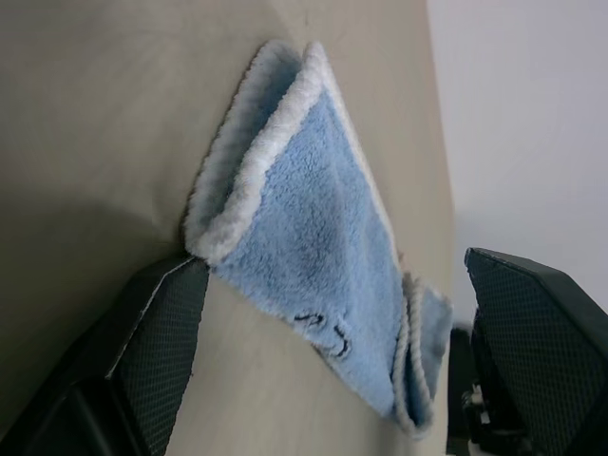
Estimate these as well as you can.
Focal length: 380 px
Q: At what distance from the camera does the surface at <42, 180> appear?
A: 6.5 centimeters
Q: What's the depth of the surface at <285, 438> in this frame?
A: 13.9 centimeters
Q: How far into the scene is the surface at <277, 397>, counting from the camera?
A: 13.6 centimeters
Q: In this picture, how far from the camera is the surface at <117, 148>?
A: 7.8 centimeters
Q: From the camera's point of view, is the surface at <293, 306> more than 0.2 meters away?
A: Nope
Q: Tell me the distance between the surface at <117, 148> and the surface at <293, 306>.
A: 7.1 centimeters
